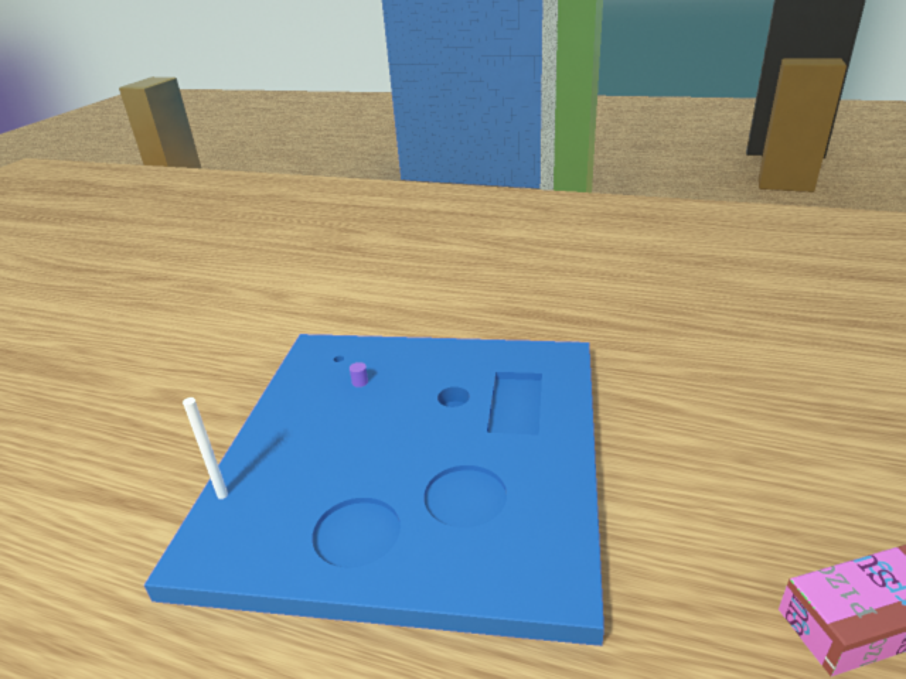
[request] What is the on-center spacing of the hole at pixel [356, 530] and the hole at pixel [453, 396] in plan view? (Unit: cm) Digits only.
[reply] 10.2
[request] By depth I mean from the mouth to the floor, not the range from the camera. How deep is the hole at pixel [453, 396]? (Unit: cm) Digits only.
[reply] 1.1
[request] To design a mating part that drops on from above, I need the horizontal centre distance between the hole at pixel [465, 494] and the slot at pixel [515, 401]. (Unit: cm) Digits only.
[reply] 7.3
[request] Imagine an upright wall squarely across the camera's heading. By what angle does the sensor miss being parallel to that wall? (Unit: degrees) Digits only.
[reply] 33
